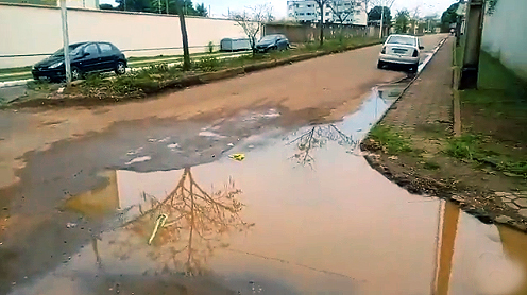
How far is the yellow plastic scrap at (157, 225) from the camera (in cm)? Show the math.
Endpoints: (164, 213), (148, 244)
Actual size ≈ 34.5 cm
Size in the image = √((164 - 148)² + (244 - 213)²) = 35 px
Focal length ≈ 430 px
Distance = focal length · actual size / size in the image = 430 · 34.5 / 35 = 423.9 cm
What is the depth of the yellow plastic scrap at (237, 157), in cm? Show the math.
Endpoints: (228, 157), (245, 157)
Actual size ≈ 24.7 cm
Size in the image = 245 - 228 = 17 px
Distance = focal length · actual size / size in the image = 430 · 24.7 / 17 = 624.8 cm
